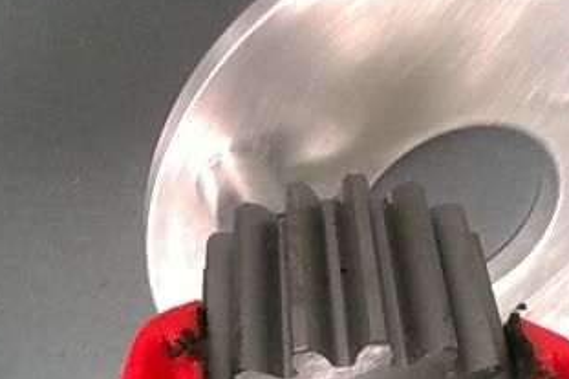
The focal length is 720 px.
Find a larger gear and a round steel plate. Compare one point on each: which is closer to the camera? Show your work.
Larger gear: pixel (359, 348), depth ~ 8.1 cm
Round steel plate: pixel (427, 28), depth ~ 13.2 cm
Compare the depths: 8.1 < 13.2
Closer: larger gear
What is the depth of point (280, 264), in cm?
9.0
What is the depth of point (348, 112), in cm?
13.9
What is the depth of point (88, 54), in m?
0.127
